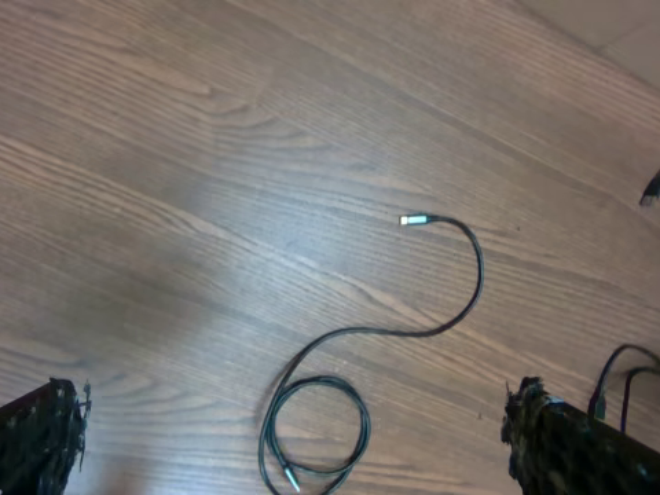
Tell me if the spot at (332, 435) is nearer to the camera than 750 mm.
yes
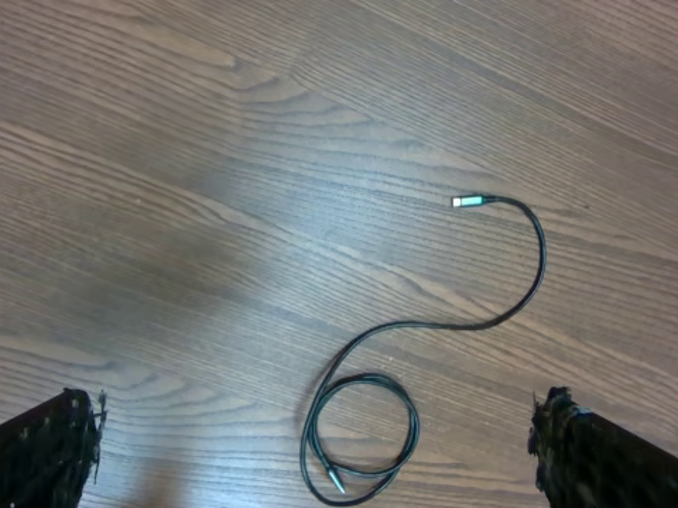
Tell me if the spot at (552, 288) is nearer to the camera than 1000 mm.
yes
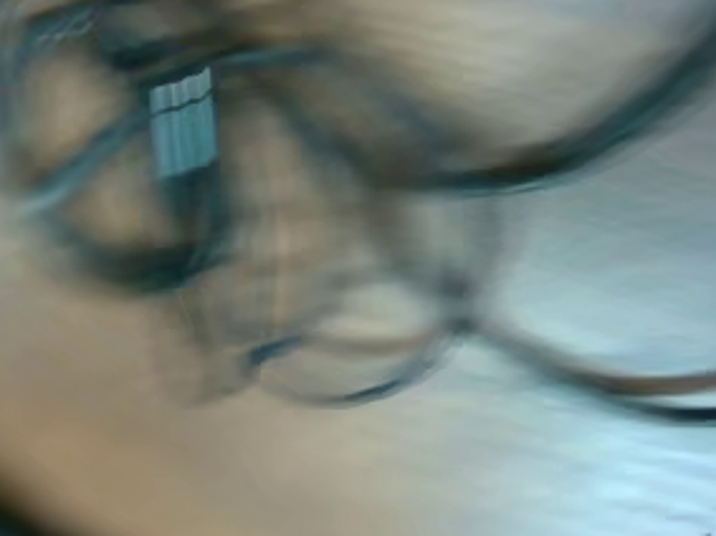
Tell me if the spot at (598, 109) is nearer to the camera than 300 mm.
yes
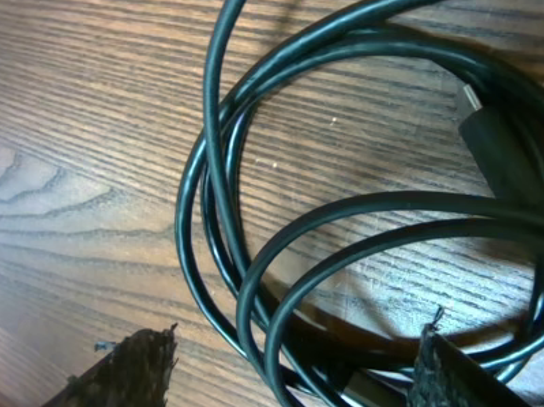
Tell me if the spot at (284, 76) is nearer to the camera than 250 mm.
yes
